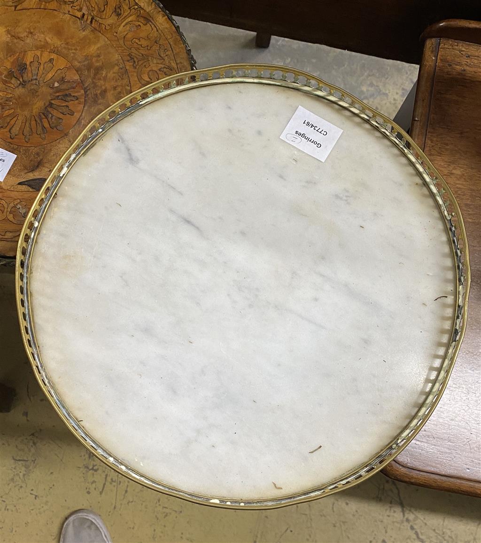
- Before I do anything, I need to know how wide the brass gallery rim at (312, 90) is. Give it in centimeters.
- I'd estimate 44.1 cm.
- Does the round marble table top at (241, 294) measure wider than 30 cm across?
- yes
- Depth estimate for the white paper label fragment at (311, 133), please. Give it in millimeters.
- It's 668 mm away.
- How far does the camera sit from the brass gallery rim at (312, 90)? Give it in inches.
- Its depth is about 26.4 in.
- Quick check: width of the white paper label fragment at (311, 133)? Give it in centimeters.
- Roughly 5.1 cm.
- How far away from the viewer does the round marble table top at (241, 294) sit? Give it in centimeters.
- Depth: 66.8 cm.
